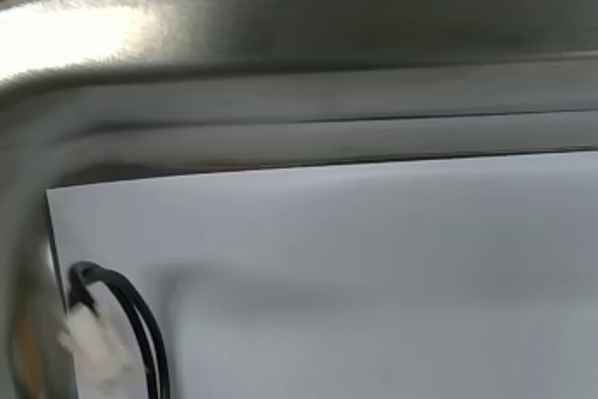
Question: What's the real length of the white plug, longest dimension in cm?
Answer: close to 1.5 cm

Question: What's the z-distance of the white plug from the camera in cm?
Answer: Maybe 11.4 cm.

